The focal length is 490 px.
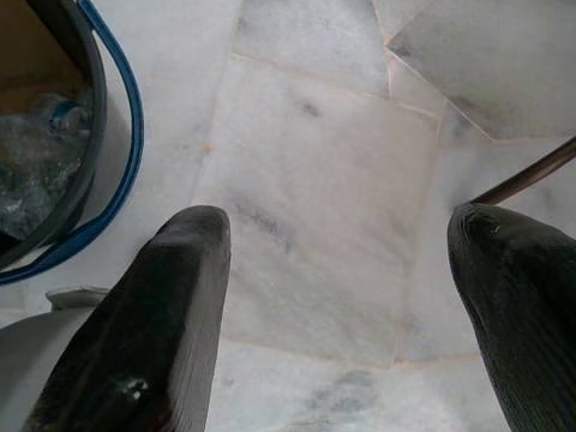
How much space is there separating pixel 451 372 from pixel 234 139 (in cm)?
43.5

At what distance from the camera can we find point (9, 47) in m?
0.46

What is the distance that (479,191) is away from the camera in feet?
2.31

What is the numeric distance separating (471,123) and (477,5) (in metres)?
0.18

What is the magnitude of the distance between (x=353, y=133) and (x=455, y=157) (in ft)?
0.50

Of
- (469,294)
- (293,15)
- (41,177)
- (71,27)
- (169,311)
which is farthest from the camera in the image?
(293,15)

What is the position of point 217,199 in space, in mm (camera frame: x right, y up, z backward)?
(-96, 22, -648)

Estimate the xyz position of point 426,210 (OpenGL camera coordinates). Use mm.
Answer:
(193, 8, -689)

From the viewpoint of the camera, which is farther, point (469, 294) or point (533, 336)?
point (469, 294)

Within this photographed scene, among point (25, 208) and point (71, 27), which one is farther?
point (25, 208)

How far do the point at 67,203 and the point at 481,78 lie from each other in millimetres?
599

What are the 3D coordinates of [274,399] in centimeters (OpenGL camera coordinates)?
(-1.9, -23.8, -64.1)

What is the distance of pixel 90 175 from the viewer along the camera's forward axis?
1.223ft

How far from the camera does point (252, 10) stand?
0.67 metres

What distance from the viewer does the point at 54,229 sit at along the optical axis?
0.39 metres

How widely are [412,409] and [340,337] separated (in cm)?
13.8

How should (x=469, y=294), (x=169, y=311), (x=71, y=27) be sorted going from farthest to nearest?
(x=71, y=27) > (x=469, y=294) > (x=169, y=311)

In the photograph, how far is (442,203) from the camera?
27.30 inches

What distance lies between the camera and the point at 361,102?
685mm

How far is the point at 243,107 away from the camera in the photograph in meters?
0.66

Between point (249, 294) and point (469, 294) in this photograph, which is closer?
point (469, 294)

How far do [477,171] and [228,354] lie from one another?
431 millimetres

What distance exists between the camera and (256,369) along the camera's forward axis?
63.9cm
